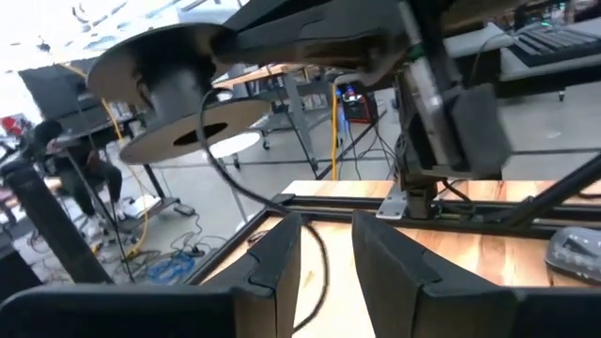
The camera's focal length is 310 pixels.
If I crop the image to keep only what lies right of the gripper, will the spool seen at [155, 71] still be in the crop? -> No.
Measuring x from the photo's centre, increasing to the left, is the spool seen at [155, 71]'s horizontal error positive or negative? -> Positive.
